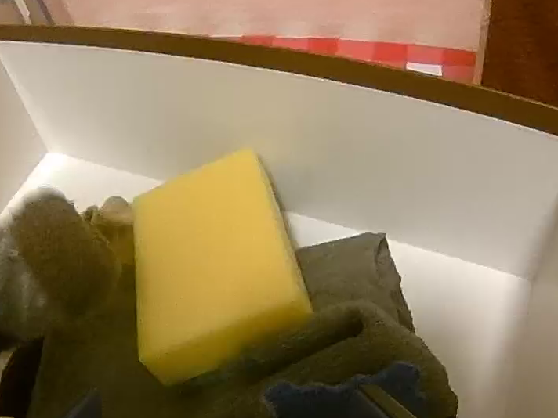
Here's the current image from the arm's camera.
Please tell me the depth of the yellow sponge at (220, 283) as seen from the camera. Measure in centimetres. Roughly 24.3 cm
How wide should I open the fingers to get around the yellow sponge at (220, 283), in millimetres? Roughly 71 mm
